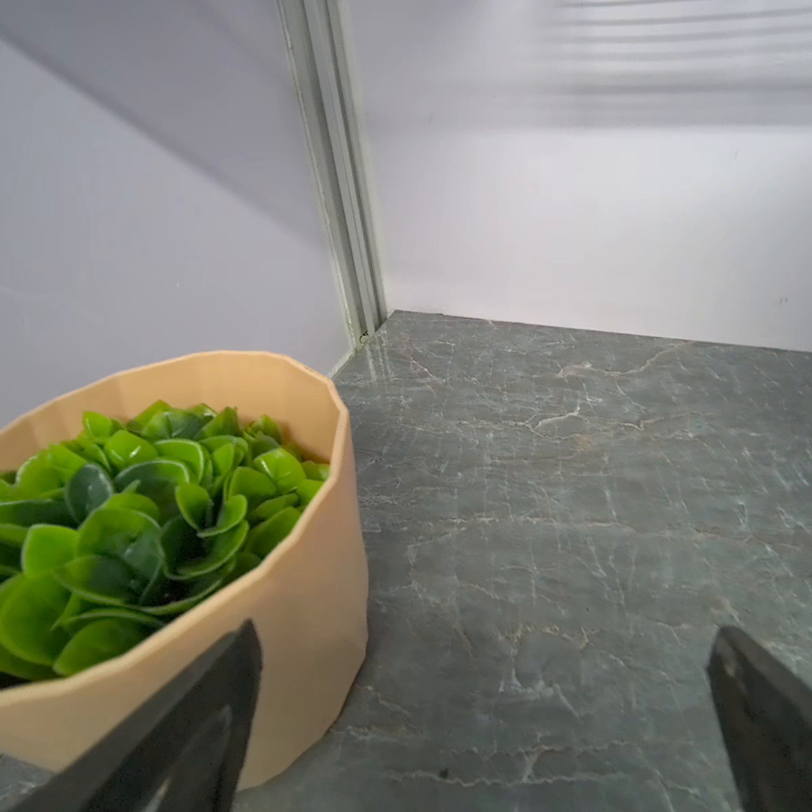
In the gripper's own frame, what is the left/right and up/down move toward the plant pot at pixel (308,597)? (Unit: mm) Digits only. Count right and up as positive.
(-50, -27)

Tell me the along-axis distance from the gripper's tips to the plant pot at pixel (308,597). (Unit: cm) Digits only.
4.0

